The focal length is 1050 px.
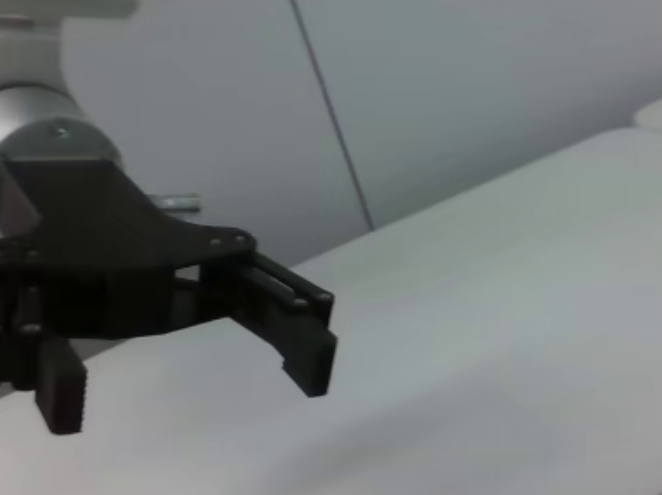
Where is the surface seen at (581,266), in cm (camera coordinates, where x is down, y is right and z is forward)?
(1.2, 15.3, 64.8)

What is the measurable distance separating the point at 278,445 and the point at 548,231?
0.812ft

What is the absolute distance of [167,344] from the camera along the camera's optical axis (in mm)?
750

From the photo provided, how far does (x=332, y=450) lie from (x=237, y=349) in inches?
6.52

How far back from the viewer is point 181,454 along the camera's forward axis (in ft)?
1.992

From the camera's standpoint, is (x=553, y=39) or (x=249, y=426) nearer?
(x=249, y=426)

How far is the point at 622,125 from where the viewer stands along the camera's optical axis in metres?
0.902

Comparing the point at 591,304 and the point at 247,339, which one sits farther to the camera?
the point at 247,339

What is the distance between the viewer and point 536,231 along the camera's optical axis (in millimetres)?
716

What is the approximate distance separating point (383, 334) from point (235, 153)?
9.88 inches

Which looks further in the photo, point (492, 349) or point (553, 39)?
point (553, 39)

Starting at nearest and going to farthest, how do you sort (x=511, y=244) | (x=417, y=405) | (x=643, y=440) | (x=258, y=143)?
(x=643, y=440)
(x=417, y=405)
(x=511, y=244)
(x=258, y=143)

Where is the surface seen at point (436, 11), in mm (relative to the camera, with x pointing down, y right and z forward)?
(-189, 85, 833)

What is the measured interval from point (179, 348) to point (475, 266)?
0.213 m

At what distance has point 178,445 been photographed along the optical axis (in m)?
0.617

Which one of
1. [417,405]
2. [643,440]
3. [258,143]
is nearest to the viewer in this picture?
[643,440]

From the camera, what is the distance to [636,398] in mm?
510

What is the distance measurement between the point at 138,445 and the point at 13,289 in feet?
1.002

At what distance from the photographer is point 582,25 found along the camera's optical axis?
2.834 ft

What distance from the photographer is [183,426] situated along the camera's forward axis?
0.636 m

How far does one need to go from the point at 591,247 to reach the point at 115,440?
1.043ft

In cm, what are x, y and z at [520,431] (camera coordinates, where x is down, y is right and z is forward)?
(8.9, 9.2, 51.7)

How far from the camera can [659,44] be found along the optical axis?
88.5 cm
